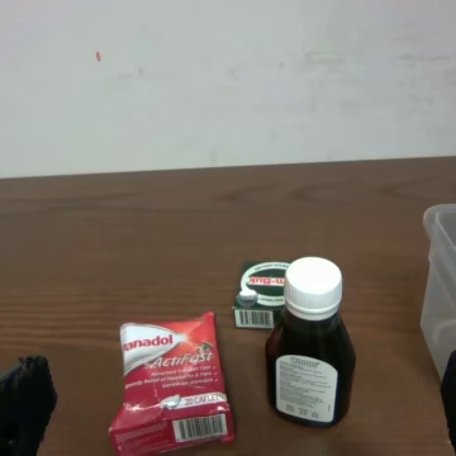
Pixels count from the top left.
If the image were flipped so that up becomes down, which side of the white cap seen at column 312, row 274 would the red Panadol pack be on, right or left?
left
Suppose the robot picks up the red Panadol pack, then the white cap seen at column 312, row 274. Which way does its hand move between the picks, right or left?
right
